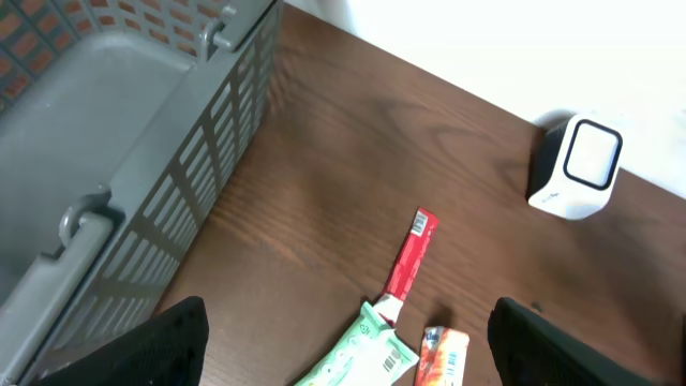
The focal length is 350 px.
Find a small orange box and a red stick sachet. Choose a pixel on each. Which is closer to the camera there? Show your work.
Small orange box: pixel (442, 359), depth ~ 35.9 cm
Red stick sachet: pixel (411, 255), depth ~ 43.3 cm
Compare the depths: 35.9 < 43.3
Answer: small orange box
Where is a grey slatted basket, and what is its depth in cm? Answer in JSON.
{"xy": [107, 128], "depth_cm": 39.7}
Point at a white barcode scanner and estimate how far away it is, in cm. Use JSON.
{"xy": [580, 166], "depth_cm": 45.6}
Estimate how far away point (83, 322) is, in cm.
17.7
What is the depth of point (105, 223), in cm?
12.5
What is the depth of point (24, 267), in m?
0.34
